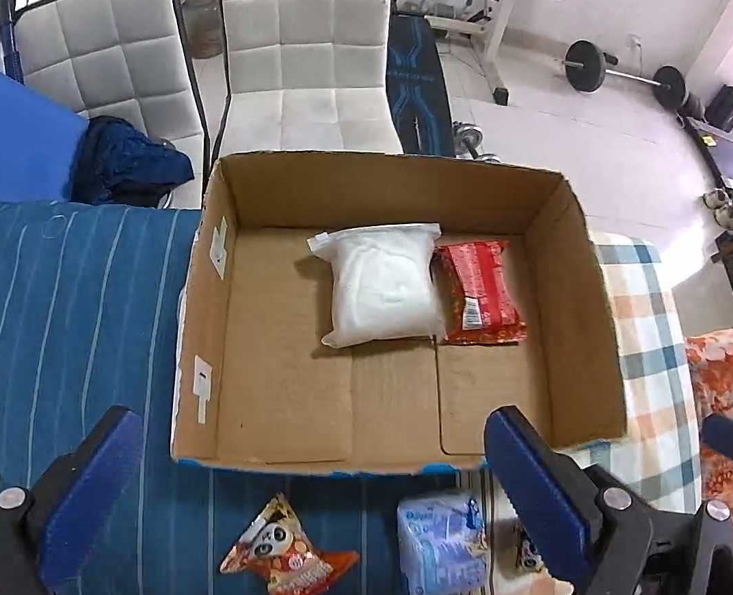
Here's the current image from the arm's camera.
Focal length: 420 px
Prompt: Distance of the surface at (330,121) from the lens, in cm?
Response: 89 centimetres

Prompt: Give me the depth of the surface at (260,226). Give it in cm.
Response: 41 centimetres

Prompt: Estimate how far from the lens the surface at (206,499) is. Give it in cm.
Response: 31 centimetres

Prompt: What is the depth value of the surface at (113,563), in cm?
Response: 27 centimetres

Prompt: Of the surface at (505,246) and the surface at (102,110), which lies nearer to the camera?
Response: the surface at (505,246)

Prompt: Along the viewing direction, how far away is the surface at (273,301), in cm?
Response: 39 centimetres

